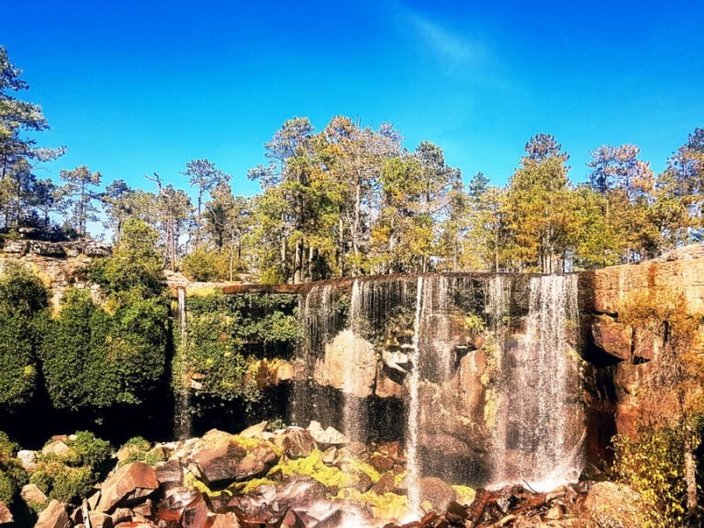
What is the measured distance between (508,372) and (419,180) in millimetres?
15271

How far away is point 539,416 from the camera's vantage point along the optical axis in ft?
59.3

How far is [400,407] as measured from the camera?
69.2 ft

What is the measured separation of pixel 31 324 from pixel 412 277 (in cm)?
1725

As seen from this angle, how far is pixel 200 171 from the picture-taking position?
2418 inches

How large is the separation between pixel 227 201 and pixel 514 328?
145 feet

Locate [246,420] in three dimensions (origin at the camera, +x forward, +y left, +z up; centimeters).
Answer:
(2384, 577, -860)

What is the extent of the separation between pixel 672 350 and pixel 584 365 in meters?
3.22

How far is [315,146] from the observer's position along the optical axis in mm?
30012

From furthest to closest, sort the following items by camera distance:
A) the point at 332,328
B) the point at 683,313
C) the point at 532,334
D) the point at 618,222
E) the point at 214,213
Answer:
the point at 214,213 > the point at 618,222 > the point at 332,328 > the point at 532,334 > the point at 683,313

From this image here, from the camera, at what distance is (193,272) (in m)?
38.9

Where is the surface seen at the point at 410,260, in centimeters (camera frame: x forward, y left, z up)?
(3241, -435, 24)

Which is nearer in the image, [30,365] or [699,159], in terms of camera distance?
[30,365]

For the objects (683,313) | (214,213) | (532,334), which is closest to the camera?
(683,313)

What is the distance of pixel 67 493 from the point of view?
57.4 ft

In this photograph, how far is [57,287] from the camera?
68.3ft

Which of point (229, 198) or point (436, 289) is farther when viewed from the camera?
point (229, 198)

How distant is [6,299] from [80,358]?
3960 millimetres

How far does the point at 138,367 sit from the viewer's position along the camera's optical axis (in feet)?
68.2

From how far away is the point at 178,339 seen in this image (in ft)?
75.4

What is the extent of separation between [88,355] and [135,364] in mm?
2072

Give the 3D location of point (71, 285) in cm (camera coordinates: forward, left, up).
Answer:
(2114, 1368, -105)

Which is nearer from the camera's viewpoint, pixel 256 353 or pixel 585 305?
pixel 585 305
